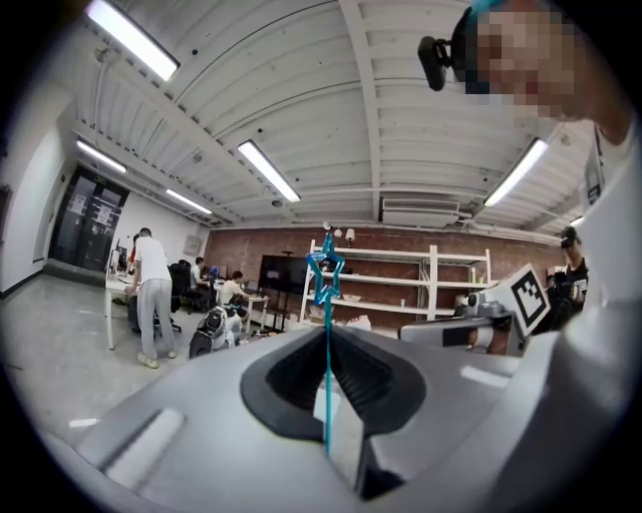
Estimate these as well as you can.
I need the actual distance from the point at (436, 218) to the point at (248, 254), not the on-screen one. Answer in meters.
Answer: 4.422 meters
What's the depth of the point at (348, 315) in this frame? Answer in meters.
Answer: 2.738 meters
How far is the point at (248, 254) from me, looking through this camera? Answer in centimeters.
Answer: 391.4 centimeters
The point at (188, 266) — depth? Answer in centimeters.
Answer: 281.3 centimeters
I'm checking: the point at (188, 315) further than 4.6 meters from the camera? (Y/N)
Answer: N
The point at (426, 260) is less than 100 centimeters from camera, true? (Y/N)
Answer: N
